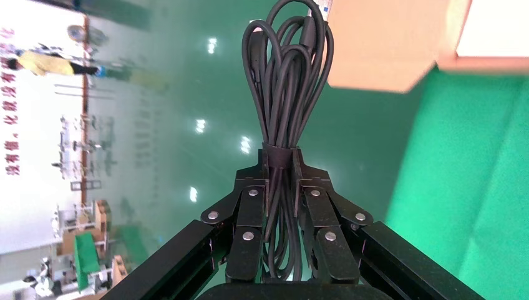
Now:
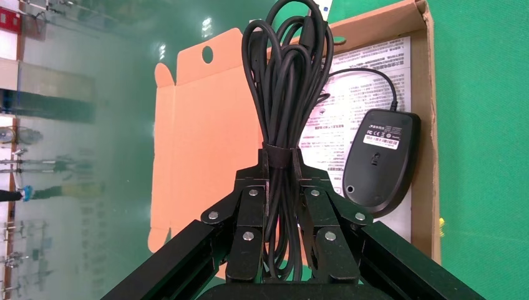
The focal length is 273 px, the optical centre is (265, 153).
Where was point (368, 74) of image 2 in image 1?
out of view
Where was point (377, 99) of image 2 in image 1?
out of view
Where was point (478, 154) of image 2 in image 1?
out of view
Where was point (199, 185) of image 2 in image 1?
[351, 31]
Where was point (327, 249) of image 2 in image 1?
on the gripper
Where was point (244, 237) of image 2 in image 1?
on the gripper
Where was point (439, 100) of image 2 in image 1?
out of view
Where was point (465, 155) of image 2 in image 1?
out of view
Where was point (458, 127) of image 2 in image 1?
out of view
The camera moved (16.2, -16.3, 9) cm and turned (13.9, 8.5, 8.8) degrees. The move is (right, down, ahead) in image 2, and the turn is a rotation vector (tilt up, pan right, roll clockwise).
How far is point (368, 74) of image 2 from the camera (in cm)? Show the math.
Match in image 1: out of view, so can't triangulate
Depth ≈ 28.3 cm
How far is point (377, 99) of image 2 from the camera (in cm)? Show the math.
Match in image 1: out of view, so can't triangulate
Depth ≈ 27.5 cm
